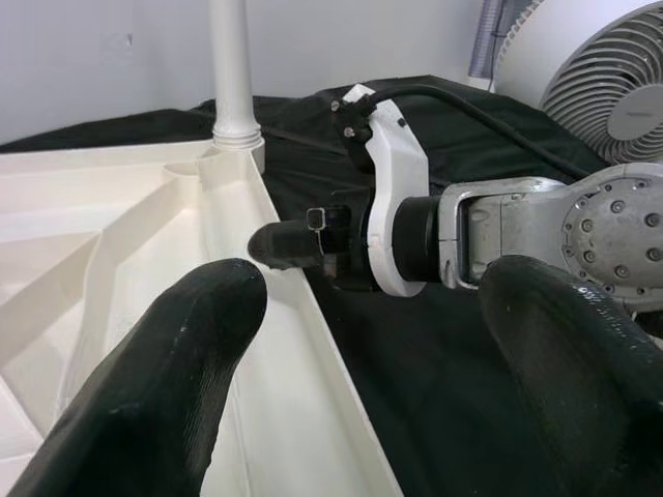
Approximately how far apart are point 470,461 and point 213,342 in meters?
0.18

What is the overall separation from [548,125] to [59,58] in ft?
2.08

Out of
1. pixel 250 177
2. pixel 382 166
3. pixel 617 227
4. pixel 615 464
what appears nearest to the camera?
pixel 615 464

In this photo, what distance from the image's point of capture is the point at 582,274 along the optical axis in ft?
0.55

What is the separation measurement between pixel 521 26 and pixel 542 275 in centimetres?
72.5

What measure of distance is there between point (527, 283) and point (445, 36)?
2.809 ft

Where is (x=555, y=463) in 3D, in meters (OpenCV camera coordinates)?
(0.040, 0.038, 0.075)

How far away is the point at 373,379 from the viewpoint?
24.2 centimetres

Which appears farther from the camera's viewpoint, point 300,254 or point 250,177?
point 250,177

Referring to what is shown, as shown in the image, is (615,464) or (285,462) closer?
(615,464)

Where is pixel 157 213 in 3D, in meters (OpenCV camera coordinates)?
(-0.144, -0.029, 0.343)

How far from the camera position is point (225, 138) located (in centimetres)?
40.5

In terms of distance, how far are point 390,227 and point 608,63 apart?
61.6cm

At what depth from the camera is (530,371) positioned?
0.268 feet

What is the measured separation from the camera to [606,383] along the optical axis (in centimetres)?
6.2

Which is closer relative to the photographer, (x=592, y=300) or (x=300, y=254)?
(x=592, y=300)

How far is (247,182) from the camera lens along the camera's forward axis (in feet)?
1.25

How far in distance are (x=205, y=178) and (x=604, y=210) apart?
12.39 inches

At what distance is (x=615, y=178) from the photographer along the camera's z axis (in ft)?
0.52

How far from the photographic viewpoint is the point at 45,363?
219 millimetres

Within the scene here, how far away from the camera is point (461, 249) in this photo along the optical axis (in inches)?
7.65

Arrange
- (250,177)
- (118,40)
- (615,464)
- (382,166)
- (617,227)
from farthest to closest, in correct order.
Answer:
(118,40) > (250,177) > (382,166) > (617,227) > (615,464)

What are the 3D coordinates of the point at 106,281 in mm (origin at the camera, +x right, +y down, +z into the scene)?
(-144, 20, 266)
